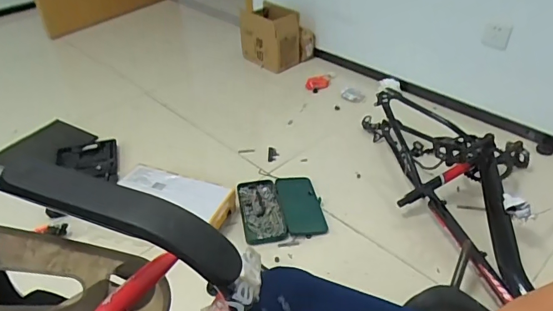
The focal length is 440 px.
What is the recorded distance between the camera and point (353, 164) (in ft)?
4.923

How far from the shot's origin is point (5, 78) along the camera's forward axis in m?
1.812

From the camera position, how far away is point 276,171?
1.451 metres

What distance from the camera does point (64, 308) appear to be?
440mm

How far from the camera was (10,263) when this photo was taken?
0.435 m

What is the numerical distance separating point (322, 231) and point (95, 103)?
1.163m

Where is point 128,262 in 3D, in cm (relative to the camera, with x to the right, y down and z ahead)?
(-17.2, 12.4, 51.1)

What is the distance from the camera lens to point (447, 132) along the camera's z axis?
1.431m

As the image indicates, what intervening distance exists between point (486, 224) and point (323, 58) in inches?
40.97

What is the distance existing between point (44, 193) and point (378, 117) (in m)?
1.368

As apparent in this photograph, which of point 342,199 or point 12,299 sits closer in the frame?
point 12,299

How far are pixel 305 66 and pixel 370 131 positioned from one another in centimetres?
53.0

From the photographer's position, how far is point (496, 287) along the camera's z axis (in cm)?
107.2

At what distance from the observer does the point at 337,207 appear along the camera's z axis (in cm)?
133.6

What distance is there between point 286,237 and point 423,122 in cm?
61.9

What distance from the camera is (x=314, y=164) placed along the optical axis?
1.496 m

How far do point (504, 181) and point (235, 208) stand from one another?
88.3 centimetres

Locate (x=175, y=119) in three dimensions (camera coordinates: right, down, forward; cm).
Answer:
(-40.2, -14.2, 174.1)

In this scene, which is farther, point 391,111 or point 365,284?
point 391,111

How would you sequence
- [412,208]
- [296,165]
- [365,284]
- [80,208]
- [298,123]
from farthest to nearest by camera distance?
[298,123], [296,165], [412,208], [365,284], [80,208]

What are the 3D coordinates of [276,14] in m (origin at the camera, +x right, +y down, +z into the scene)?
(-0.001, -0.663, 2.069)

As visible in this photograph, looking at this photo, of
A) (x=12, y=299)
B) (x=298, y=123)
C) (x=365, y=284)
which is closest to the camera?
(x=12, y=299)

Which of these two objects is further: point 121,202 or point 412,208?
point 412,208
